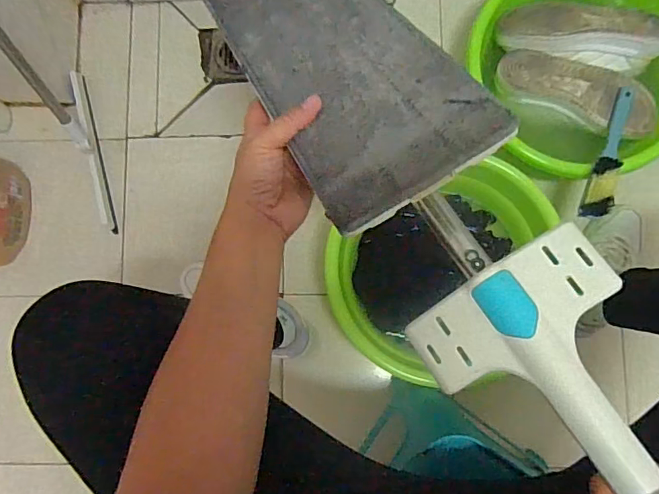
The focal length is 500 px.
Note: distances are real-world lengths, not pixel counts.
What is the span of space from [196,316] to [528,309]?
0.259m

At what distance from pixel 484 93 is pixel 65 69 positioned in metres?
0.832

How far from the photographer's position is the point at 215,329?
38.2cm

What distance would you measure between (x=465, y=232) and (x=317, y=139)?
0.149 meters

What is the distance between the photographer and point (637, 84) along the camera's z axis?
0.838 meters

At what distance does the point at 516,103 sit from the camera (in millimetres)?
842

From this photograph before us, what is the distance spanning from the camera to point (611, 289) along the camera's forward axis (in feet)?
1.296

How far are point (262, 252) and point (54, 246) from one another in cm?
69.7

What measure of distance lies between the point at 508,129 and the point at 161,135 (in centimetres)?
75.1

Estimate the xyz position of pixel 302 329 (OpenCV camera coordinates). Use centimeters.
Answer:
(-4.5, 13.7, 82.5)

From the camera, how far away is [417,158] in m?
0.364

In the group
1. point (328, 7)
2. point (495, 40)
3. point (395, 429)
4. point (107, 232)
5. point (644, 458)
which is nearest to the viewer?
point (644, 458)

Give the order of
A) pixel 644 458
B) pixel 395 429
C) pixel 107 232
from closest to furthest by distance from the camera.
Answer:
pixel 644 458 < pixel 395 429 < pixel 107 232

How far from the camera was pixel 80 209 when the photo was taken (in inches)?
35.91

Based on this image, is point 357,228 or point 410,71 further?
point 410,71

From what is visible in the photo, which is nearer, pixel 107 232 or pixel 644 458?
pixel 644 458

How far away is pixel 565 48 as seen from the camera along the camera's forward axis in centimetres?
83.9

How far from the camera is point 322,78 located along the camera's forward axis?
0.449m

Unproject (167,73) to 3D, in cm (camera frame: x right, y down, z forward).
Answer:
(-31.0, -33.1, 96.6)

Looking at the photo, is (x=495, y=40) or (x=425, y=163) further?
(x=495, y=40)

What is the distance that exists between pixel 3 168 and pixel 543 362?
2.945ft

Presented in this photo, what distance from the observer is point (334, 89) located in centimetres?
43.3

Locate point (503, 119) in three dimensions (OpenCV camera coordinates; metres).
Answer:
(0.122, -0.089, 0.353)
